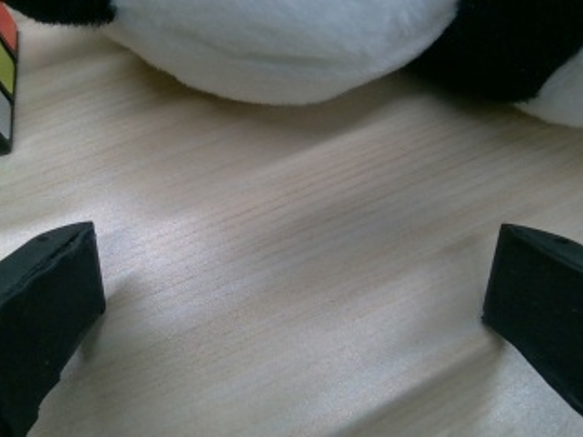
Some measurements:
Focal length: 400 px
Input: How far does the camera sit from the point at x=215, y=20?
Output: 7.2 cm
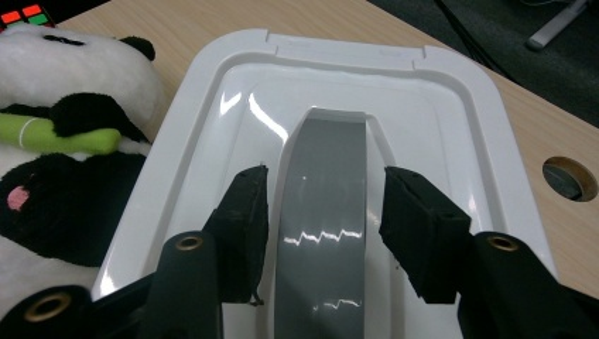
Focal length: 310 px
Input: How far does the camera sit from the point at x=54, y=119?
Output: 16.9 cm
